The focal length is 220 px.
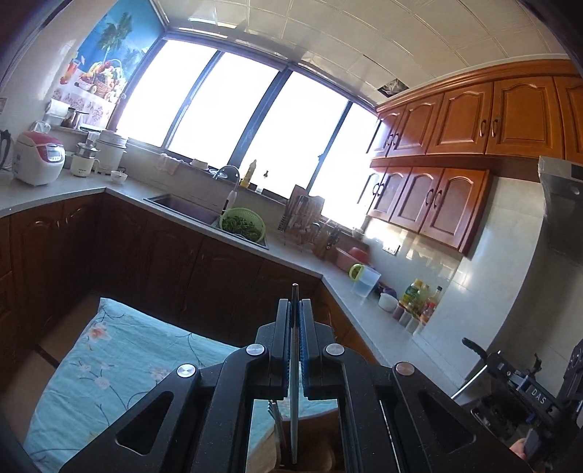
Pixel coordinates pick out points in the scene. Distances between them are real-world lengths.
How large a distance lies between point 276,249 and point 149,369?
3.614 feet

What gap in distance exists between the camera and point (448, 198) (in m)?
0.931

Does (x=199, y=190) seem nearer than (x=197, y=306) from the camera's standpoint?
No

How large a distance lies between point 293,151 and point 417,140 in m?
1.034

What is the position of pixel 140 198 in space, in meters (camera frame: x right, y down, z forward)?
(-0.888, -0.289, 1.033)

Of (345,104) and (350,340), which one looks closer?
(350,340)

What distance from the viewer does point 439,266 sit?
115.8 cm

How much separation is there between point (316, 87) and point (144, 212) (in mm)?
1740

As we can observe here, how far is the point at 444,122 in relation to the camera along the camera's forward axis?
0.907 meters

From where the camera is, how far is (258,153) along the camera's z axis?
1.730 metres

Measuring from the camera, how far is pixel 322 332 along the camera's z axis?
0.287 feet

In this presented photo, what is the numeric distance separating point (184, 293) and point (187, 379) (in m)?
1.316

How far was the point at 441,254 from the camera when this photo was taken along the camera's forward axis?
3.847 feet

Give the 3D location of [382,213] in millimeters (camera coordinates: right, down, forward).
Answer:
(595, -241, 1444)

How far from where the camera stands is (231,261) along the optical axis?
47.10 inches

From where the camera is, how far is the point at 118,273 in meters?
1.058

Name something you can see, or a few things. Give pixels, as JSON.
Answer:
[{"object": "thin metal utensil handle", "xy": [294, 381]}, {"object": "teal floral cloth", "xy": [109, 364]}]

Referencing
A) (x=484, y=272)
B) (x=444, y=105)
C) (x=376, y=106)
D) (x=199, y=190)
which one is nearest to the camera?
(x=484, y=272)
